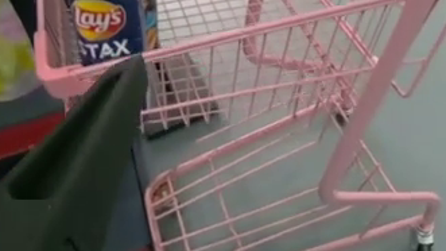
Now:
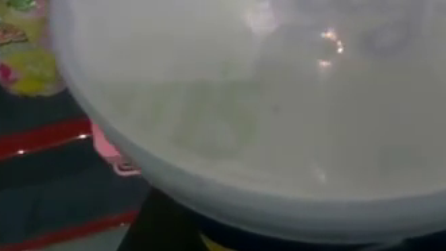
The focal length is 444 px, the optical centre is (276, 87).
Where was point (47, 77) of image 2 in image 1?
[7, 75]
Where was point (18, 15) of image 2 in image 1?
out of view
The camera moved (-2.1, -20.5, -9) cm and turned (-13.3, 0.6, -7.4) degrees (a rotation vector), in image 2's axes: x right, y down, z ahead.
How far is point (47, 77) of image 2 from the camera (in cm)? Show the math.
Match in image 1: (7, 75)
Lens distortion: small
With the camera's turn undone = (7, 75) rotated by (13.3, -0.6, 7.4) degrees = (-1, -68)
Disparity in y = -68 - 77 = -145 px
Pixels from centre = -68 - 87 = -155 px
Depth = (focal length * move down - pixels from centre * move ahead) / disparity = (444 * (-20.5) - (-155) * (-9)) / (-145) = (-9102 - 1395) / (-145) = -10497 / (-145) = 72.4 cm
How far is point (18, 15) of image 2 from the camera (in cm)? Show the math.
Match in image 1: out of view, so can't triangulate
Estimated depth ~ 63.0 cm
